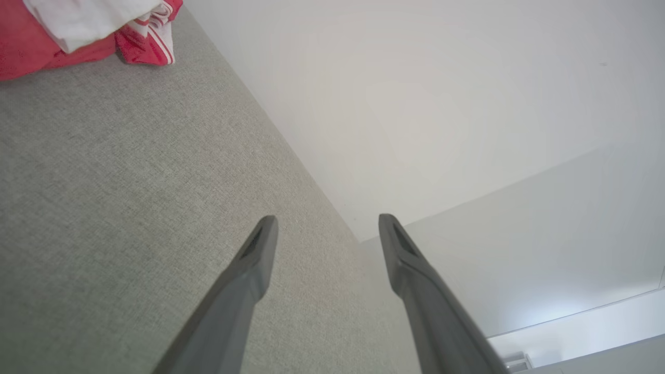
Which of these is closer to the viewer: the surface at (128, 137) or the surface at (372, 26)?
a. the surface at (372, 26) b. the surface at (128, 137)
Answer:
b
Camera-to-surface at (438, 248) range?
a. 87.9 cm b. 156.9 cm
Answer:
a
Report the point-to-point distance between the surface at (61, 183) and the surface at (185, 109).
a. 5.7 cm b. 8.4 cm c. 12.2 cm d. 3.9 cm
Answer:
c
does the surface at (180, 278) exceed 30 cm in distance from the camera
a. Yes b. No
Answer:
b
